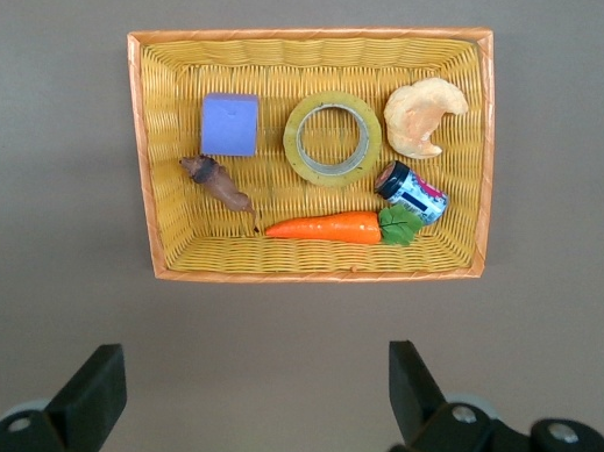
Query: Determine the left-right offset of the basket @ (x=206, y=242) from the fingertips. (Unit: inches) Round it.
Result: 3 in to the left
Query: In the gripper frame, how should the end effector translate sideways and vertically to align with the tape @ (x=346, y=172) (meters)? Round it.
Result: 0.08 m to the right, 0.03 m up
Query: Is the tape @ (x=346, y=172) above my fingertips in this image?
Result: yes
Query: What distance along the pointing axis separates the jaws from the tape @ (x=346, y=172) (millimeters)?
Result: around 362 mm
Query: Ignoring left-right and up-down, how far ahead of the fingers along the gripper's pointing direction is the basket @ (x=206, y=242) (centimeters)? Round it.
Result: around 40 cm
